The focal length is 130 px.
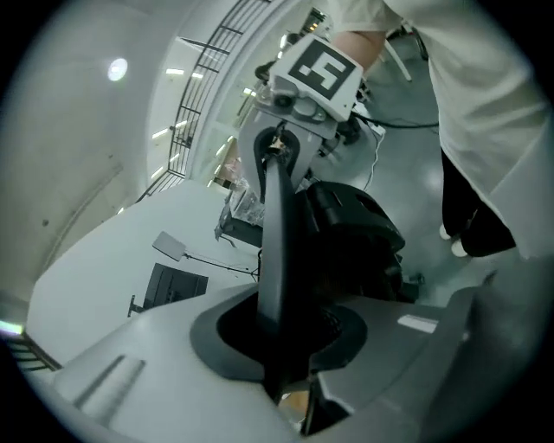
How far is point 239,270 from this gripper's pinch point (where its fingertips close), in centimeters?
195.0

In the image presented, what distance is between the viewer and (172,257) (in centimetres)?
126.9

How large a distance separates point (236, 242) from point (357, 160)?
2134 millimetres

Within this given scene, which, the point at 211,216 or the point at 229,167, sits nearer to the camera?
the point at 229,167

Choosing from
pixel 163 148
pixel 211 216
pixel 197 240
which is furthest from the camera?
pixel 163 148

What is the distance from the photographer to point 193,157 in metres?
3.894

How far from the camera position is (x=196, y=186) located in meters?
2.621

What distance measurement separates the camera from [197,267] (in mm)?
1514

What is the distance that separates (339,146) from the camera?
1.678m

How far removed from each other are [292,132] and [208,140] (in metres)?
4.912

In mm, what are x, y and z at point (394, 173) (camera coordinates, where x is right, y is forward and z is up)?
(1065, 914, 410)

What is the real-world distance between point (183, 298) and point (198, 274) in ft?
1.106

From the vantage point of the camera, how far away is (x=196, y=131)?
3253 mm

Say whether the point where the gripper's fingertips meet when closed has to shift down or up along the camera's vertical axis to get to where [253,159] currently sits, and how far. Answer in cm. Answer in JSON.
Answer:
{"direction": "up", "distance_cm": 13.0}

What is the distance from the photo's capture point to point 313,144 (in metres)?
0.155

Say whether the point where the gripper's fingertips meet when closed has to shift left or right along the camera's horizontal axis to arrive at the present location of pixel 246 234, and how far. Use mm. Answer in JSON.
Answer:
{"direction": "left", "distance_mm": 423}

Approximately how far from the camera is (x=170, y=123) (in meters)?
4.539

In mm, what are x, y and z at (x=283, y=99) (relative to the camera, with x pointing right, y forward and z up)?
(7, 121, 138)

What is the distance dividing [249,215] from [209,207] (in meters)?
1.645

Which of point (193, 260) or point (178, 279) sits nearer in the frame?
point (178, 279)

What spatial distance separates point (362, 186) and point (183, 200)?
2.853m

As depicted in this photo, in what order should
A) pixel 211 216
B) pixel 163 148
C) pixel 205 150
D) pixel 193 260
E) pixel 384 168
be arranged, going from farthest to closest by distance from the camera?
pixel 163 148, pixel 205 150, pixel 211 216, pixel 193 260, pixel 384 168

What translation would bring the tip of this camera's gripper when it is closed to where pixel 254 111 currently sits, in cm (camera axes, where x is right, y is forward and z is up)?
(-3.6, 2.5, 18.8)

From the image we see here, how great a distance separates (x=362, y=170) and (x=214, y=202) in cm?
264.3

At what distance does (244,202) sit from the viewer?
1.117m

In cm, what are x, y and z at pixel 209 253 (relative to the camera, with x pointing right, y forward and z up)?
(-100.5, 176.6, -52.6)

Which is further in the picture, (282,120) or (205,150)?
(205,150)
